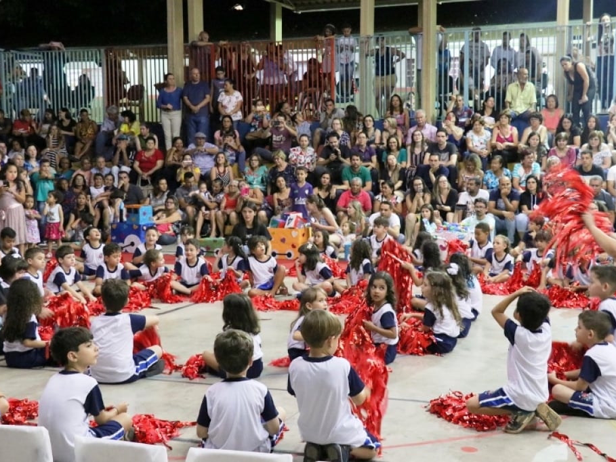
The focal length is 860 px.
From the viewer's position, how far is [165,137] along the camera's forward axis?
1820cm

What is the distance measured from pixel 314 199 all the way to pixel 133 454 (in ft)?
32.4

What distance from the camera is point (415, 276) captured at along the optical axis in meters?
8.59

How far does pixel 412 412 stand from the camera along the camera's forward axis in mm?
5948

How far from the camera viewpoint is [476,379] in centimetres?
676

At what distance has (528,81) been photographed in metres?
16.2

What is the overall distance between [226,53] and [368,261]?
33.8ft

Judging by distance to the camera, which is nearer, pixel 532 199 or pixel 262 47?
pixel 532 199

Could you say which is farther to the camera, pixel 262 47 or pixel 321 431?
pixel 262 47

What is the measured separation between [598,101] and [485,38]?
252cm

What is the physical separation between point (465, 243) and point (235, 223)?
4527 millimetres

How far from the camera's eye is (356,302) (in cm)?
921

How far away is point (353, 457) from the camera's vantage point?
4.98m

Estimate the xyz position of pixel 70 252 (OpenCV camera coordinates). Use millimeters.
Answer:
(-2656, 238, 9637)

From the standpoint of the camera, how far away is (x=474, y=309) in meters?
8.64

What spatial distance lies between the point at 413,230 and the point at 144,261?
449cm

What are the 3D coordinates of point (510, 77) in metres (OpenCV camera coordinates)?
(3.91, -2.96, 16.54)

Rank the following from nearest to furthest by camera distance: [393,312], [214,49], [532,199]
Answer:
[393,312] < [532,199] < [214,49]

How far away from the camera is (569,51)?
53.3ft

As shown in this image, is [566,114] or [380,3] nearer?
[566,114]

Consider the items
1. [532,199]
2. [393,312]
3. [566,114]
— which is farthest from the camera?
[566,114]

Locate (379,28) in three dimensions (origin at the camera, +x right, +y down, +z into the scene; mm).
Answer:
(2038, -5812, 24601)

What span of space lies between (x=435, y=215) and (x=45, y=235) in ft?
21.8
